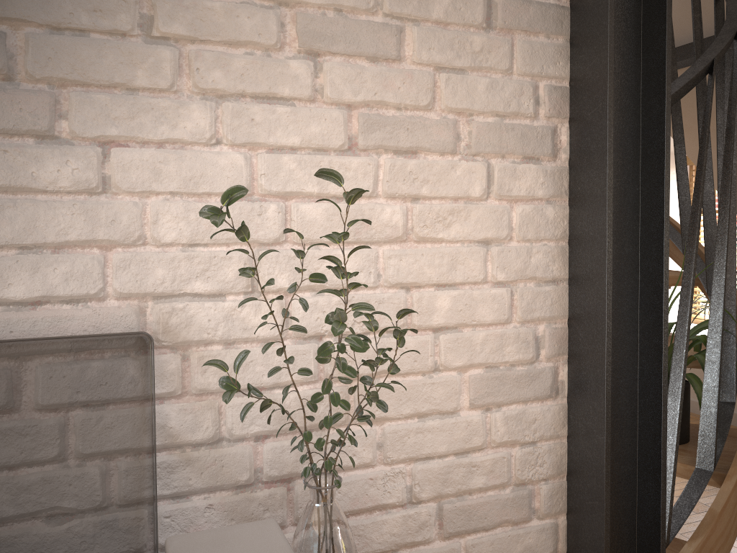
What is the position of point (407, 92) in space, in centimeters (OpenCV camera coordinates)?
(6, -25, 102)

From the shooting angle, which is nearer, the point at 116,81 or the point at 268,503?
the point at 116,81

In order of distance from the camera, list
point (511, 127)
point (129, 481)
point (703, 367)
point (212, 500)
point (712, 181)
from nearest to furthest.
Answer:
point (129, 481)
point (212, 500)
point (511, 127)
point (703, 367)
point (712, 181)

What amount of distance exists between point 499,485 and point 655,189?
584mm

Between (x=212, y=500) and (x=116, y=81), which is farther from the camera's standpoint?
(x=212, y=500)

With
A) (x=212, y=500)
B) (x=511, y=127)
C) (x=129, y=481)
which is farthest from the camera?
(x=511, y=127)

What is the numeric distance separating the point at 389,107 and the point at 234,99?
24 centimetres

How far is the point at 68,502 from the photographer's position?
2.72 feet

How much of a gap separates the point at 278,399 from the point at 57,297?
1.11 ft

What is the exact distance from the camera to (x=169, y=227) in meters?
0.89

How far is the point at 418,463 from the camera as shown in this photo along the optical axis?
41.2 inches

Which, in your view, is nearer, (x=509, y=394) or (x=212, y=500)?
(x=212, y=500)

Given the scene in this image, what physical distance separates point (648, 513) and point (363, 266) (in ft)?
2.28

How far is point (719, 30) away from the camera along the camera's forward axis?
211 centimetres

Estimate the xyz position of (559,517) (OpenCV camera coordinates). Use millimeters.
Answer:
(348, 487, 1160)

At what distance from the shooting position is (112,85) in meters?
0.86

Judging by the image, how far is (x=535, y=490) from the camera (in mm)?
1138

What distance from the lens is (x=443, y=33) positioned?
3.41 feet

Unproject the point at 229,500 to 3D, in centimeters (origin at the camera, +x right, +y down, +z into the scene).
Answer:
(-20, 37, 93)

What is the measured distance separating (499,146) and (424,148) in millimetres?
141

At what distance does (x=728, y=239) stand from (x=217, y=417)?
1.40 metres

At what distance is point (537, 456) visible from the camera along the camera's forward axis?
3.72 feet

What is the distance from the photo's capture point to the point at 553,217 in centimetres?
113
